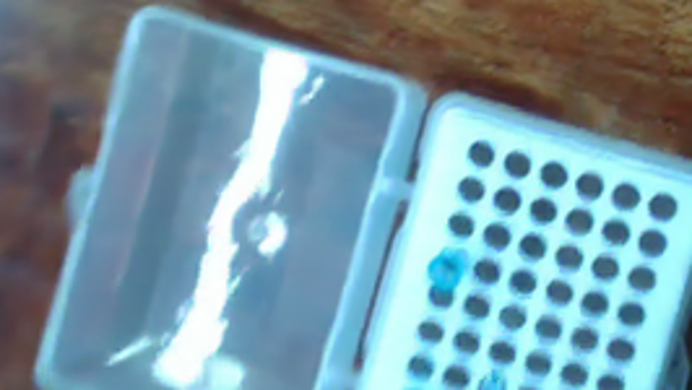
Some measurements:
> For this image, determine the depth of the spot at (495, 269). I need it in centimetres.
The distance between the lens and the spot at (495, 269) is 32.9 centimetres.
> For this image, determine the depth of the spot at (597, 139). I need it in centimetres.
The distance between the lens and the spot at (597, 139) is 32.5 centimetres.
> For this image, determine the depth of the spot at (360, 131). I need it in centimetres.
The distance between the lens and the spot at (360, 131) is 38.6 centimetres.
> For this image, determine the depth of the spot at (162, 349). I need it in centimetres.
The distance between the lens and the spot at (162, 349) is 40.7 centimetres.
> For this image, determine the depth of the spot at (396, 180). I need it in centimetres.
The distance between the lens and the spot at (396, 180) is 38.5 centimetres.
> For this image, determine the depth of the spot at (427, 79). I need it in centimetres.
The distance between the lens and the spot at (427, 79) is 38.1 centimetres.
